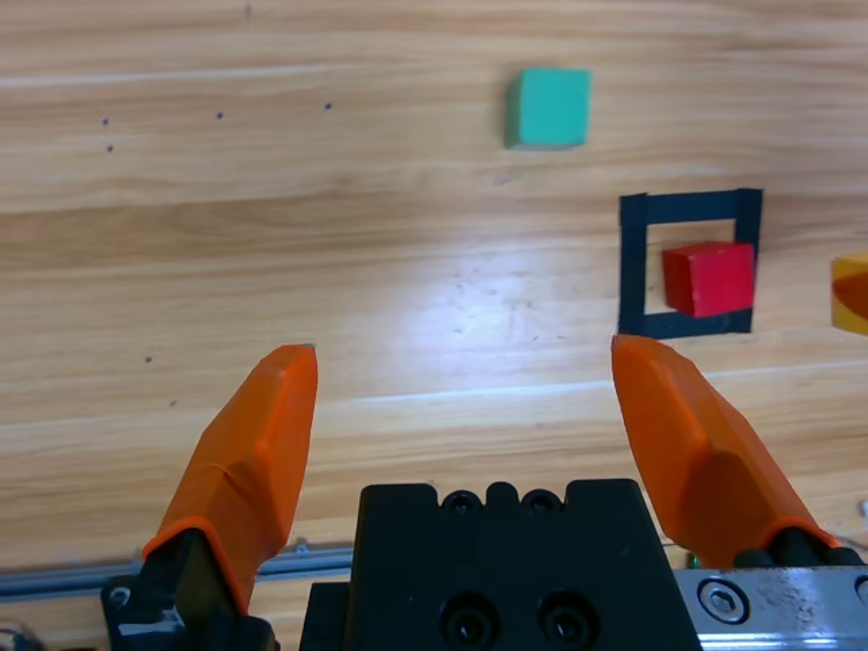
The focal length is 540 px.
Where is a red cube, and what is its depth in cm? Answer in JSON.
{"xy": [709, 274], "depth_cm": 33.5}
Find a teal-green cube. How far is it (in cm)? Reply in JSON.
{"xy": [549, 98], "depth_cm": 30.4}
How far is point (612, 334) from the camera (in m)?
0.38
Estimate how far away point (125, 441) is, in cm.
37.1
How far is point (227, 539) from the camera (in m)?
0.09
